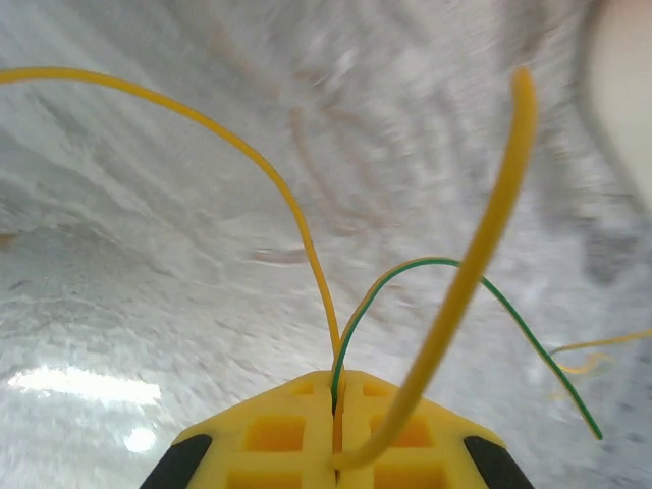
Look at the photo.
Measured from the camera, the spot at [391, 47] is 14.9 cm away.
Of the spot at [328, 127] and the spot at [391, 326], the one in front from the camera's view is the spot at [328, 127].
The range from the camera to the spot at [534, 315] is 26.5 cm.
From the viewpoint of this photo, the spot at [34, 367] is 10.4 cm away.
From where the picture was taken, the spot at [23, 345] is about 10.2 cm away.
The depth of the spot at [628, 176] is 28.3 cm.
